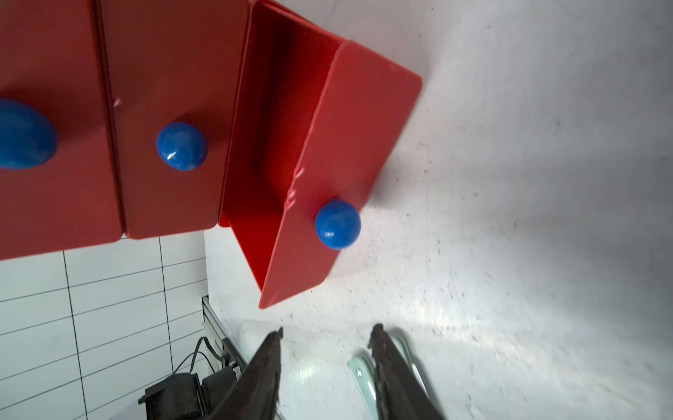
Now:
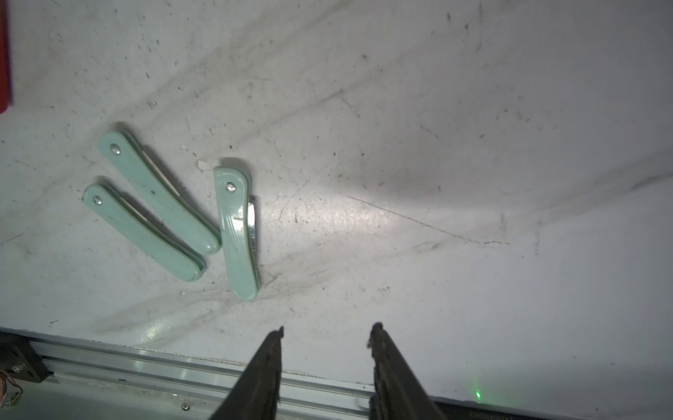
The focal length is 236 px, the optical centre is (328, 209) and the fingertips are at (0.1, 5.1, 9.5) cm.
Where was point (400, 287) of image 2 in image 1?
out of view
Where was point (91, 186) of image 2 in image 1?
[357, 357]
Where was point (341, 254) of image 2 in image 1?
out of view
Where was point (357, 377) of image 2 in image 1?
out of view
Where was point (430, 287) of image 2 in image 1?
out of view
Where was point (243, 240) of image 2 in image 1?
out of view
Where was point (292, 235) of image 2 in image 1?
out of view
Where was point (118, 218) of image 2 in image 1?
[366, 395]
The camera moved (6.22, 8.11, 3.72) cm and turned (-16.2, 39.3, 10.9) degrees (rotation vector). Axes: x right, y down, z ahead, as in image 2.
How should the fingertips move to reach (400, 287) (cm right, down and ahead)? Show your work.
In image 1: out of view, so can't triangulate
Depth by eye ~ 16.4 cm
Right of the camera ~ 5.0 cm
Down from the camera ~ 5.1 cm
From the fingertips = (right, down, depth) - fingertips = (5.0, 5.1, 16.4) - (0.1, 5.1, 9.5) = (4.9, 0.0, 6.9) cm
Between the fingers? no
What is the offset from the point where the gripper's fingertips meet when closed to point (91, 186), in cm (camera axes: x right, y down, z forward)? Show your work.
In image 1: (357, 357)
Lens distortion: small
With the camera's turn undone = (357, 357) rotated by (16.2, -39.3, -10.9) degrees = (211, 295)
Shift in x = 211 - 91 = 120 px
Pixels from centre = 211 - 328 = -117 px
Depth = (focal length * move right - pixels from centre * move ahead) / shift = (236 * 6.22 - (-117) * 3.72) / 120 = (1467.92 - (-435.24)) / 120 = 1903.16 / 120 = 15.9 cm
Right of the camera = (x - centre x) * depth / focal length = (91 - 328) * 15.9 / 236 = -16.0 cm
Down from the camera = (y - centre y) * depth / focal length = (186 - 209) * 15.9 / 236 = -1.5 cm
From the fingertips = (right, down, depth) - fingertips = (-16.0, -1.5, 15.9) - (0.1, 5.1, 9.5) = (-16.1, -6.6, 6.4) cm
Between the fingers? no
